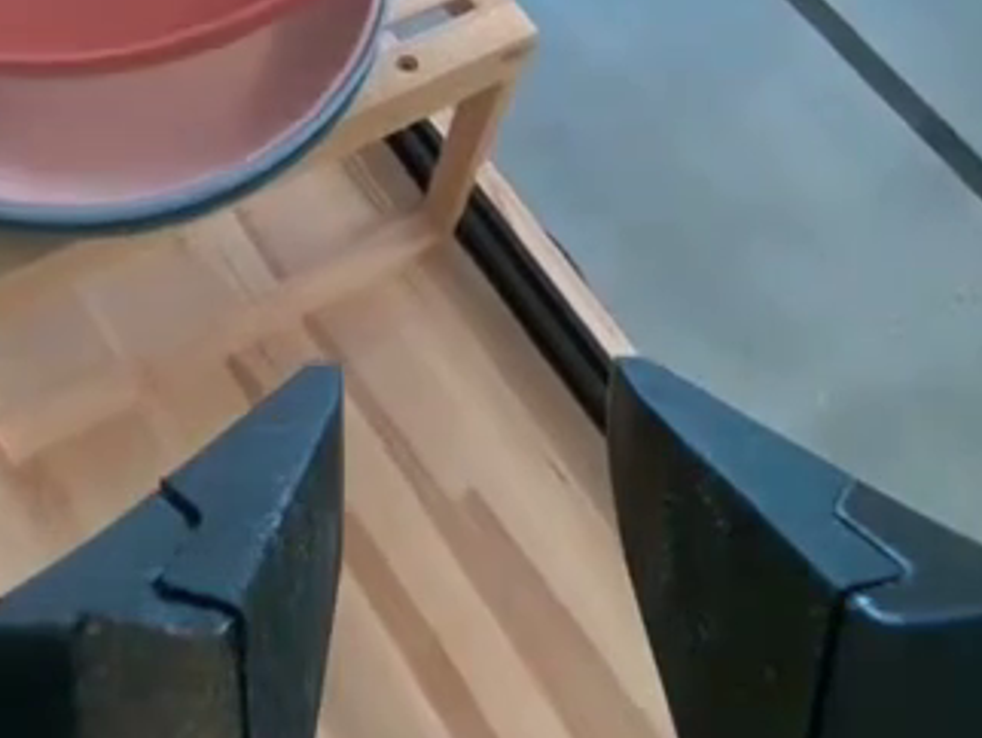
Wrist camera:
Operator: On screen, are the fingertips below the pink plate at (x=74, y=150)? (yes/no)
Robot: yes
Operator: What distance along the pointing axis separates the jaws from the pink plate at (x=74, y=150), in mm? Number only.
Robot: 193
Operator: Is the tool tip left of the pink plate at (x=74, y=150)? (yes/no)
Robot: no
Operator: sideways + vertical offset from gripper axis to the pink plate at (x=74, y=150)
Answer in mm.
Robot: 106 to the left and 26 down
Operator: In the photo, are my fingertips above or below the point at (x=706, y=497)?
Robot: above
